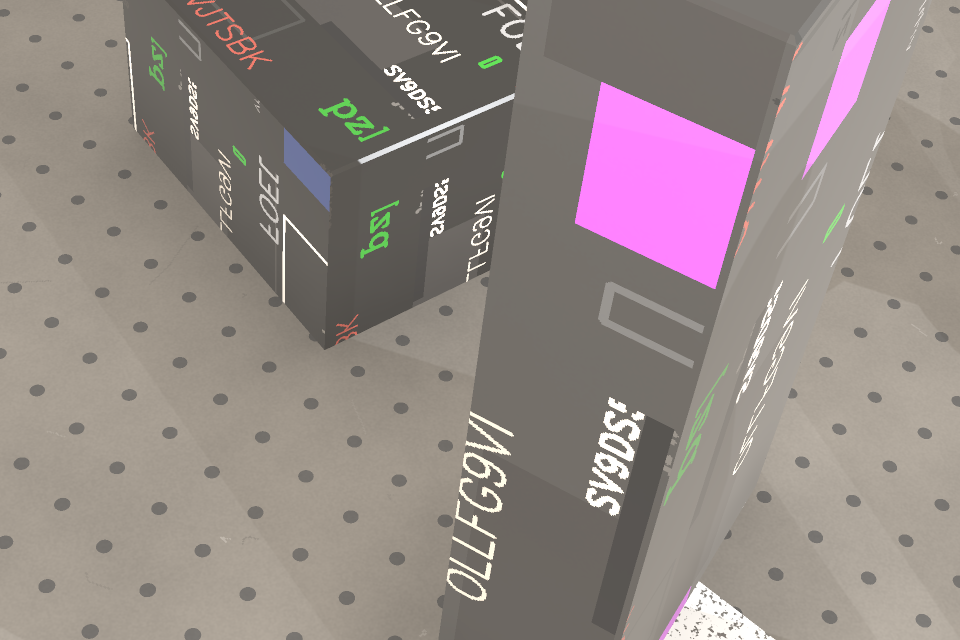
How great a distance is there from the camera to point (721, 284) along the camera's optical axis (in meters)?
0.233

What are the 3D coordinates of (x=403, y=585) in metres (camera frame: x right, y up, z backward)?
(-0.017, -0.059, -0.373)

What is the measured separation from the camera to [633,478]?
0.271 m

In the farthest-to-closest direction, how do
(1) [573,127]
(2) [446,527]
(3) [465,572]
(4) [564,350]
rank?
(2) [446,527] > (3) [465,572] > (4) [564,350] > (1) [573,127]

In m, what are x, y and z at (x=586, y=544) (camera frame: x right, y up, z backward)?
(0.018, -0.039, -0.289)

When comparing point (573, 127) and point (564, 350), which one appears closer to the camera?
point (573, 127)

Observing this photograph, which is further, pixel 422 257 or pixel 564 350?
pixel 422 257

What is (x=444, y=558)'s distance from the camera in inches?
14.89

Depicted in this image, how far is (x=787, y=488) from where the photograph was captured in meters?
0.401

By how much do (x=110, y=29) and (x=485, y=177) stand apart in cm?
14.6

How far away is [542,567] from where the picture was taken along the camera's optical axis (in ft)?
0.987

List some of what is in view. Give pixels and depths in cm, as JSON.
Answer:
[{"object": "box", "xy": [335, 139], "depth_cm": 37.8}]

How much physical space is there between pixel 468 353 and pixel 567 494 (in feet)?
0.458

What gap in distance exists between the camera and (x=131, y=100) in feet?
1.493

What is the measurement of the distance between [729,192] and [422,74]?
0.186 metres

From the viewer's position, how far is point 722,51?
20.7cm

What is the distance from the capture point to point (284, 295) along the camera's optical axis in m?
0.422

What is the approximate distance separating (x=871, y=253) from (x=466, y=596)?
0.620 feet
